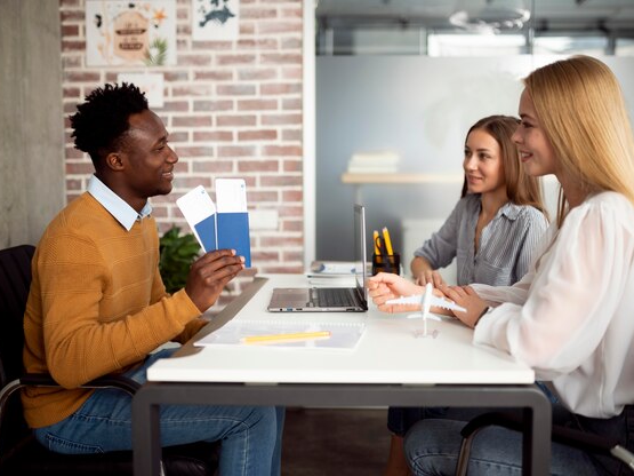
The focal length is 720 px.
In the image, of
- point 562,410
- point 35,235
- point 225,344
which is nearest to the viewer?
point 225,344

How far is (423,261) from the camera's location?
9.59ft

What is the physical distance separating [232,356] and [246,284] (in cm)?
229

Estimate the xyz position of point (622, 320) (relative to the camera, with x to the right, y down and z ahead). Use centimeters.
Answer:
(62, 17, 146)

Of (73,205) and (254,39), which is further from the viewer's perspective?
(254,39)

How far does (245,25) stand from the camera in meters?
3.59

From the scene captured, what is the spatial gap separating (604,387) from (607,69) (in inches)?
27.3

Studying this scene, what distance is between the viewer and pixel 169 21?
3.60 m

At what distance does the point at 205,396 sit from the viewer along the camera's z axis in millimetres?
1318

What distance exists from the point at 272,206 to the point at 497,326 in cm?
230

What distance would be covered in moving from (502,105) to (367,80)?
0.69 metres

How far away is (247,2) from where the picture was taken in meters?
3.57

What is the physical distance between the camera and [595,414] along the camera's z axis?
4.90 ft

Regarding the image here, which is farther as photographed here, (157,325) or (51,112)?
(51,112)

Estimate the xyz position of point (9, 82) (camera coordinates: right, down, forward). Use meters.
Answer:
(-1.26, -0.63, 2.97)

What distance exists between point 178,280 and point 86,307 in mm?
1657

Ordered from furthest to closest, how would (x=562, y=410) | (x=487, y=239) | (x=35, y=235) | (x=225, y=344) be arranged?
1. (x=35, y=235)
2. (x=487, y=239)
3. (x=562, y=410)
4. (x=225, y=344)

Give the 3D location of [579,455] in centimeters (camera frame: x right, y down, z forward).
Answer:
(56, 46, 152)

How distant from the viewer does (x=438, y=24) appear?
363 centimetres

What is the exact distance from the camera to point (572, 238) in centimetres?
144

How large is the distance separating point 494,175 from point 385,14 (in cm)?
139

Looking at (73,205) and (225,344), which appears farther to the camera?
(73,205)

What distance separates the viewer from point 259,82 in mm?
3614
